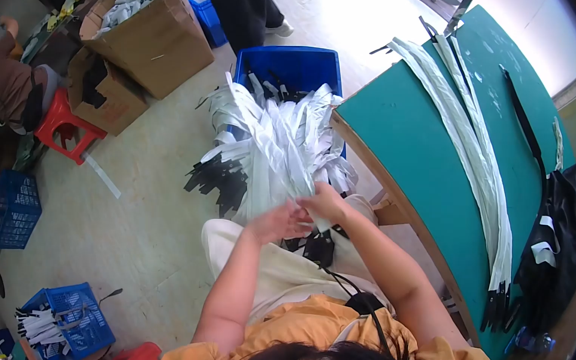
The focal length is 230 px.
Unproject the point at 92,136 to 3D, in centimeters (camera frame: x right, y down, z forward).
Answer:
(-128.6, -32.3, 111.9)

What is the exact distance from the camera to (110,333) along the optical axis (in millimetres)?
925

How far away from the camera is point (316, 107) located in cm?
80.6

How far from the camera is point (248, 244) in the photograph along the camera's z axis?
428 mm

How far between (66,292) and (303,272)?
1462 mm

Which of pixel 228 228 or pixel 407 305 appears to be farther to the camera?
pixel 228 228

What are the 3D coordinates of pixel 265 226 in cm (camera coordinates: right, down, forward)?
(-4.2, 8.9, 43.5)

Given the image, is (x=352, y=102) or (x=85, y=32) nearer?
(x=352, y=102)

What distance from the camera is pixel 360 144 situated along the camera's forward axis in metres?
0.44

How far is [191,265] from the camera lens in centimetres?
106.4

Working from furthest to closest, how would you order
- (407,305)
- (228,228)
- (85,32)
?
(85,32) → (228,228) → (407,305)

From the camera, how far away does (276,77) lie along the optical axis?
105.8cm

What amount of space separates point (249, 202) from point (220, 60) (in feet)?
3.59

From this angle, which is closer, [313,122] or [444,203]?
[444,203]

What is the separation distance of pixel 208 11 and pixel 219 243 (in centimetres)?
126.5

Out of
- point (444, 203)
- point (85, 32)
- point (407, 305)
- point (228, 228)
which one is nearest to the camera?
point (407, 305)

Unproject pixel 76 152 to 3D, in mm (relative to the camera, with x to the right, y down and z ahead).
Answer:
(-1438, -219, 1092)

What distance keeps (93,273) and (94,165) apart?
73.5 centimetres

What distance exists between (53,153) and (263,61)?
5.780ft

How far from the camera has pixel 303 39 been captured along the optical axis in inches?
52.32

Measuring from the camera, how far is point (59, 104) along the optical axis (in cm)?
78.8

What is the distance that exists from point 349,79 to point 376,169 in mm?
978

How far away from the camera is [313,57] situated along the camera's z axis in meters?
0.97
